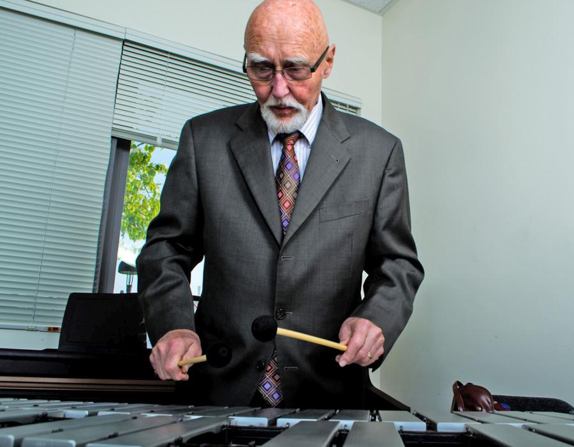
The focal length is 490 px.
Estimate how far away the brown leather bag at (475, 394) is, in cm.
147.3
